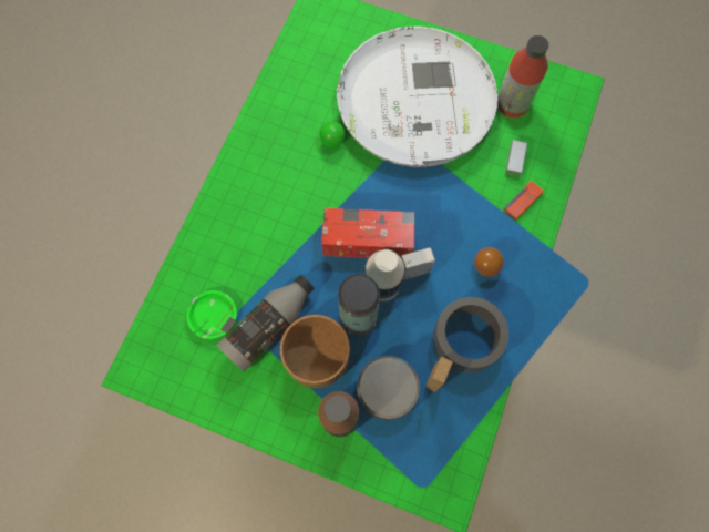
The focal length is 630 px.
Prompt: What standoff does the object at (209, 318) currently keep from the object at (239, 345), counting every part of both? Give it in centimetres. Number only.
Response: 1.1

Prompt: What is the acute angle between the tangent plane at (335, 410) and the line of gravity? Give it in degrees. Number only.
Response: 90

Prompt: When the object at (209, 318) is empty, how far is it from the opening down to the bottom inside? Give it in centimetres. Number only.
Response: 0.8

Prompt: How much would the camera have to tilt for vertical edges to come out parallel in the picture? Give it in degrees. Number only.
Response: 72

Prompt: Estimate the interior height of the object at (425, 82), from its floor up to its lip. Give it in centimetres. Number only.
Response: 2.4

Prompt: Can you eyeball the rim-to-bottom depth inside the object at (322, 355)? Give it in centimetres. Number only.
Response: 5.1

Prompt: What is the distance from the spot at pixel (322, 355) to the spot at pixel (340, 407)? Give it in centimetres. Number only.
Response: 16.6

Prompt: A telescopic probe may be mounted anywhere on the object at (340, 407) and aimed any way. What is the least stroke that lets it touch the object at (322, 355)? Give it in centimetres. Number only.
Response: 2.2

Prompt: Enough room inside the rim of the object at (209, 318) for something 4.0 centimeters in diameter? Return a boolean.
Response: True

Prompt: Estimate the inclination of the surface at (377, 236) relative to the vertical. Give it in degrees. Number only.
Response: 90

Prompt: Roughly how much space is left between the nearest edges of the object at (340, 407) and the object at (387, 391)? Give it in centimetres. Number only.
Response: 0.9

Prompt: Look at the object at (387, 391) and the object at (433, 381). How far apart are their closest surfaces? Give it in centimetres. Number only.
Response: 1.1

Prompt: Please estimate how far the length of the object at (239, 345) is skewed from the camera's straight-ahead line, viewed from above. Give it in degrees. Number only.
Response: 43

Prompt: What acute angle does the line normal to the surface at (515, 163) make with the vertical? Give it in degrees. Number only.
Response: 1

